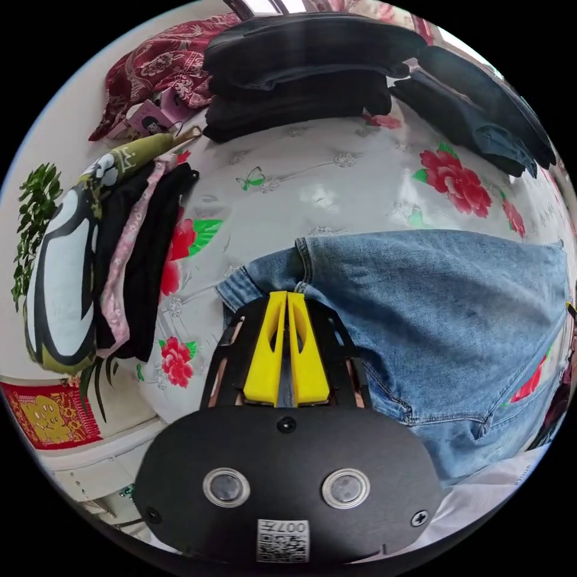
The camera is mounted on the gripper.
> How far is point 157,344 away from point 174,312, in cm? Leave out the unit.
8.0
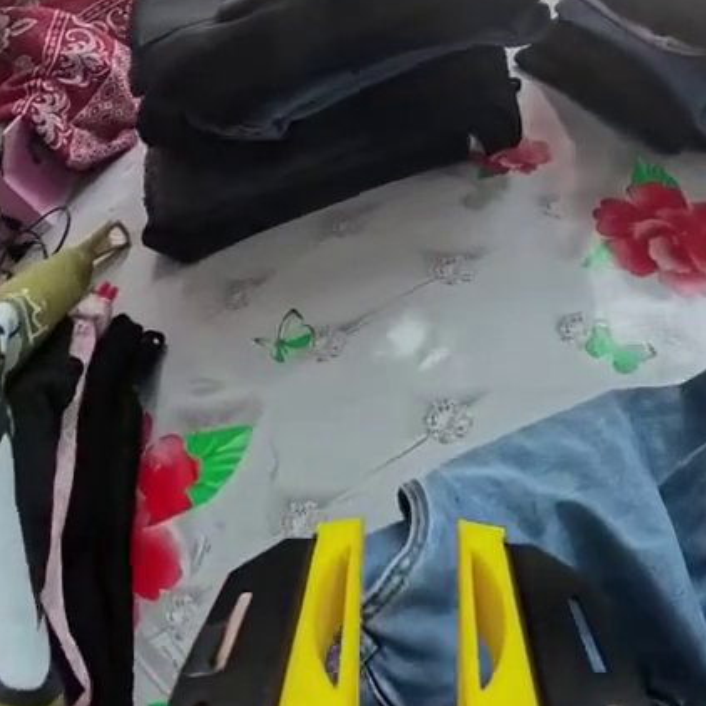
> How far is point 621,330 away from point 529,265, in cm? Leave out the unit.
9.6
